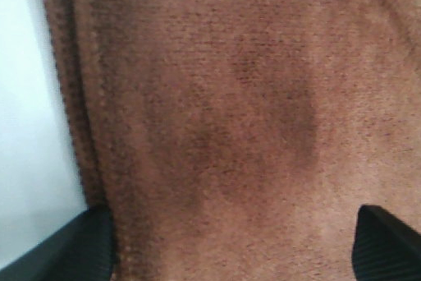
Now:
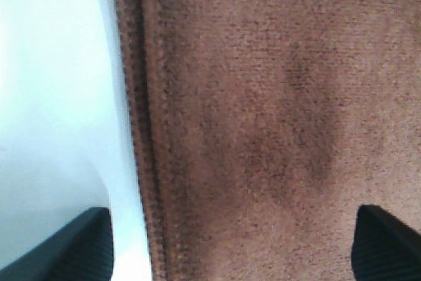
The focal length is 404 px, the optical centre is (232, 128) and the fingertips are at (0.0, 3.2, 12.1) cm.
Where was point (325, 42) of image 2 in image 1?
[270, 34]
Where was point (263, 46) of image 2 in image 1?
[206, 39]
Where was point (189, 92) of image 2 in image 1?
[130, 87]
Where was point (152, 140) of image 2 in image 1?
[92, 140]
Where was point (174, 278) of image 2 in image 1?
out of view
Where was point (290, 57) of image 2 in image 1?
[235, 50]
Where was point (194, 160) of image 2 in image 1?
[139, 159]
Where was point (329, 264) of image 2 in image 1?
[283, 257]
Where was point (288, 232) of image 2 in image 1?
[241, 228]
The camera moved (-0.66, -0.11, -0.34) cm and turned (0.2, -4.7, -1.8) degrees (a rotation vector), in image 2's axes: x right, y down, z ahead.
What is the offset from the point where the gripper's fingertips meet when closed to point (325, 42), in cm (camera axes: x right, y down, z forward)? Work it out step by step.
In image 1: (270, 34)
Lens distortion: small
With the camera's turn undone = (270, 34) rotated by (-0.2, 4.7, 1.8) degrees = (307, 36)
Parallax in x = 307 − 325 = -18 px
Pixels from centre = 307 − 232 = 75 px
Depth = (focal length × move right − pixels from centre × move ahead) / parallax = (404 × (-0.66) − 75 × (-0.34)) / (-18) = (-266.64 − (-25.5)) / (-18) = -241.14 / (-18) = 13.4 cm
Right of the camera = (x − centre x) × depth / focal length = (325 − 232) × 13.4 / 404 = 3.1 cm
Down from the camera = (y − centre y) × depth / focal length = (42 − 128) × 13.4 / 404 = -2.9 cm
Offset = (right, down, depth) − fingertips = (3.1, -2.9, 13.4) − (0.0, 3.2, 12.1) = (3.1, -6.1, 1.3) cm
Between the fingers? no
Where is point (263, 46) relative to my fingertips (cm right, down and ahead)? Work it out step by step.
In image 1: (206, 39)
Lens distortion: small
With the camera's turn undone = (206, 39) rotated by (-0.2, 4.7, 1.8) degrees = (242, 40)
Parallax in x = 242 − 263 = -21 px
Pixels from centre = 242 − 232 = 10 px
Depth = (focal length × move right − pixels from centre × move ahead) / parallax = (404 × (-0.66) − 10 × (-0.34)) / (-21) = (-266.64 − (-3.4)) / (-21) = -263.24 / (-21) = 12.5 cm
Right of the camera = (x − centre x) × depth / focal length = (263 − 232) × 12.5 / 404 = 1.0 cm
Down from the camera = (y − centre y) × depth / focal length = (46 − 128) × 12.5 / 404 = -2.5 cm
Offset = (right, down, depth) − fingertips = (1.0, -2.5, 12.5) − (0.0, 3.2, 12.1) = (1.0, -5.7, 0.4) cm
Between the fingers? no
